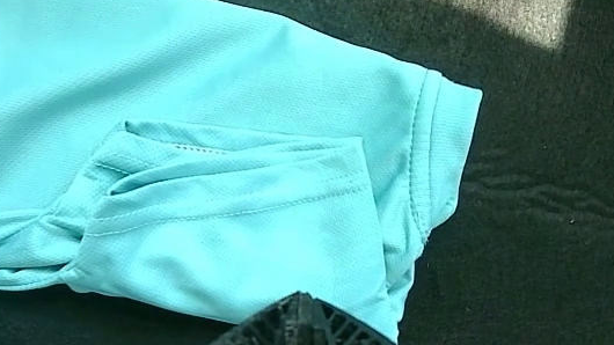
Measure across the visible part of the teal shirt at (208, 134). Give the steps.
Actual size ≈ 13.3 cm
Edge pixels: (184, 311), (226, 4)
Size in pixels = √((226 − 184)² + (311 − 4)²) = 310 px
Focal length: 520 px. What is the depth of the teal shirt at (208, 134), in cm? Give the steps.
Depth = focal length × actual size / size in pixels = 520 × 13.3 / 310 = 22.3 cm
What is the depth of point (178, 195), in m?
0.218
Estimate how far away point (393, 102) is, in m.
0.228
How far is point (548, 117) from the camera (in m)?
0.262
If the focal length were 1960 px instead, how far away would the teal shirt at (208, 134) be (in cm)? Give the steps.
Depth = focal length × actual size / size in pixels = 1960 × 13.3 / 310 = 84.1 cm
